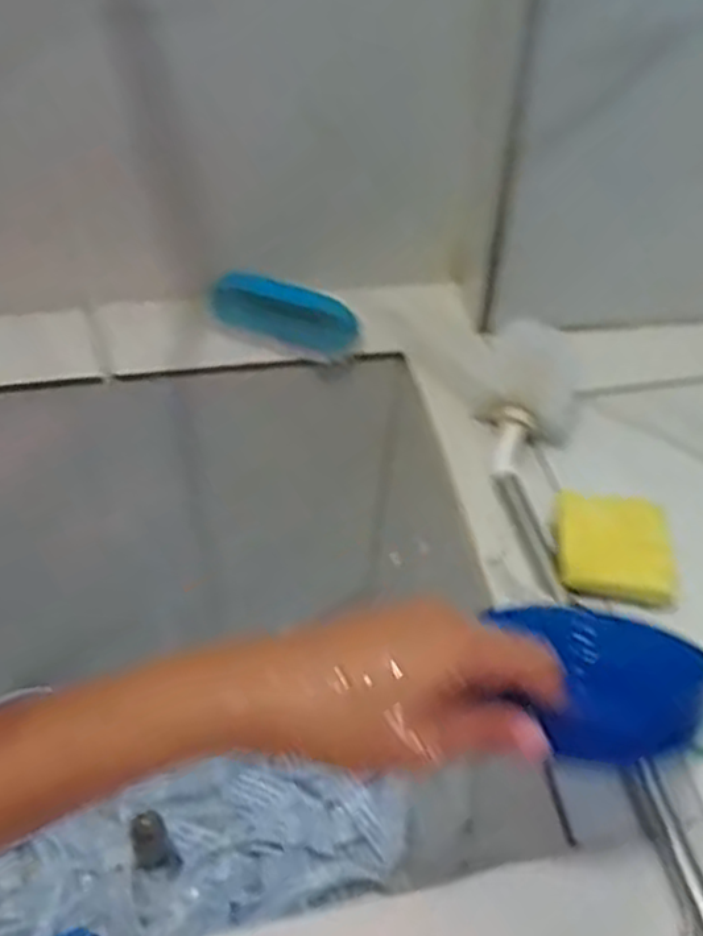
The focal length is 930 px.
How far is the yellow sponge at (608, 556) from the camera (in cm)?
62.5
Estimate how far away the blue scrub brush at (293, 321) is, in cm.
74.7
